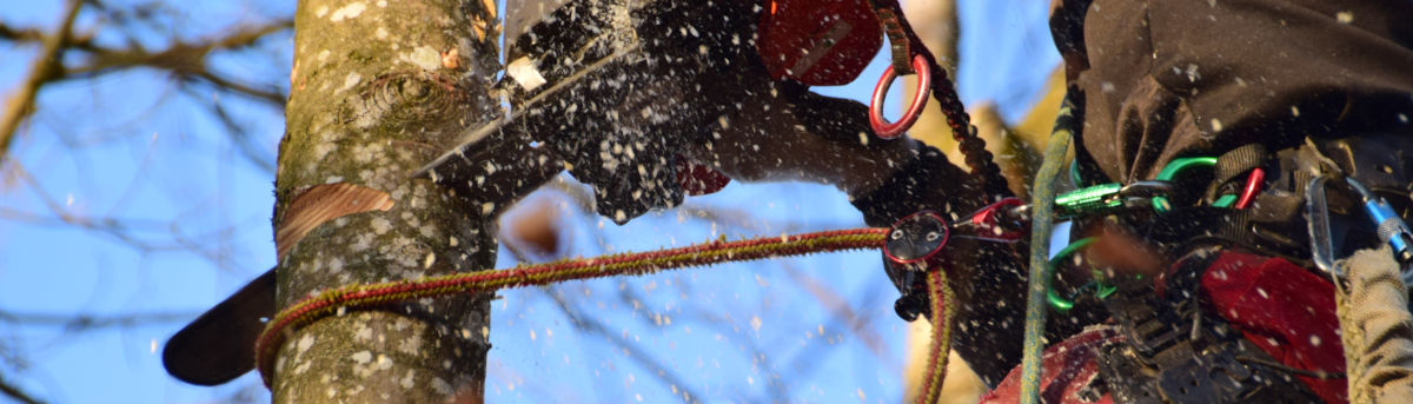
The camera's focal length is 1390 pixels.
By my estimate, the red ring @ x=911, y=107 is 1213 millimetres from the camera.
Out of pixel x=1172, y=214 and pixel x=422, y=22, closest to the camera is pixel x=1172, y=214.
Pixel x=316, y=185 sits 1164 millimetres from the camera.
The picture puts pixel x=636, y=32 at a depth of 1139 millimetres.
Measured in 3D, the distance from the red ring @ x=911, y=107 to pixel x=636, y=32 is 255 millimetres.
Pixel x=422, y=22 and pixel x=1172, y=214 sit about 669 millimetres from each other.
